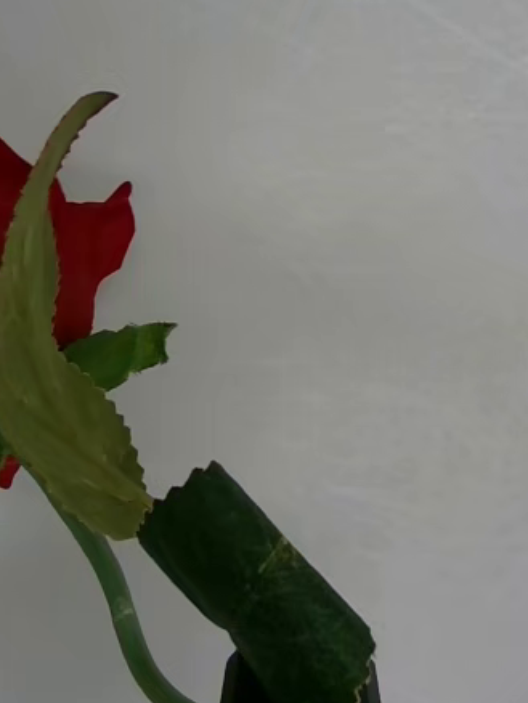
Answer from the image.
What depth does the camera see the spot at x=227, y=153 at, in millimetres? Estimated at 174 mm.
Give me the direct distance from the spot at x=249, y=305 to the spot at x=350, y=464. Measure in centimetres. Looks like 6.7 cm.
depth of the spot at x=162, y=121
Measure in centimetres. The depth is 16.9 cm.
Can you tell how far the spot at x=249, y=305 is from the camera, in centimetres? The depth is 19.1 cm.
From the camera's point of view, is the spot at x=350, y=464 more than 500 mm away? No.
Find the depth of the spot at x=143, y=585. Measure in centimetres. Looks like 22.2 cm.
